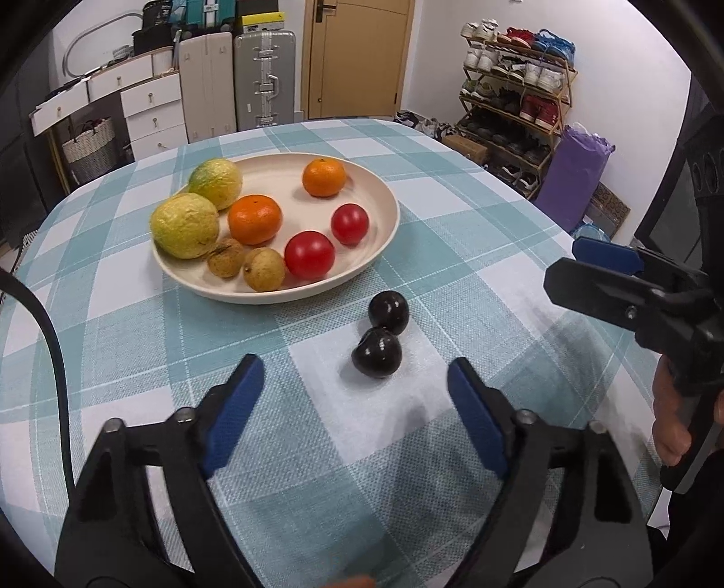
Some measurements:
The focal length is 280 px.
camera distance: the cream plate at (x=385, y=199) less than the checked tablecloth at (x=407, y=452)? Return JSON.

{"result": false}

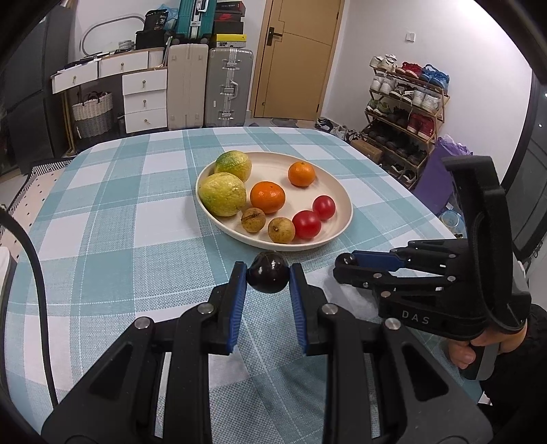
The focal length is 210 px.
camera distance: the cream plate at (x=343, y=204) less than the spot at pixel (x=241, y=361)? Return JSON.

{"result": false}

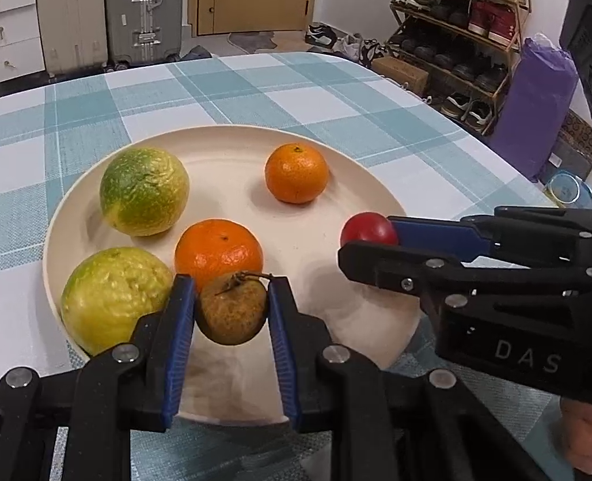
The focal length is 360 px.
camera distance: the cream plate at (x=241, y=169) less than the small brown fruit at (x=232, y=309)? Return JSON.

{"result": false}

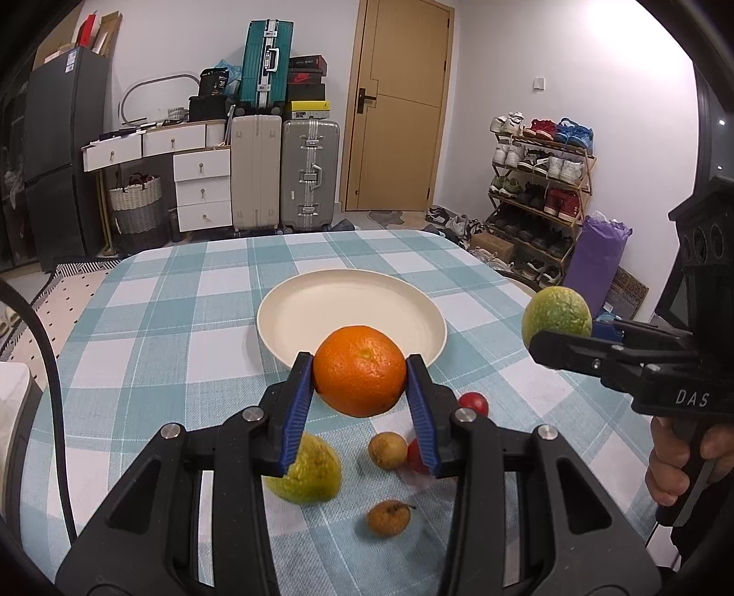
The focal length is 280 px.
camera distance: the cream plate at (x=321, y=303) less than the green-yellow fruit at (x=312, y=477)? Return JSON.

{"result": false}

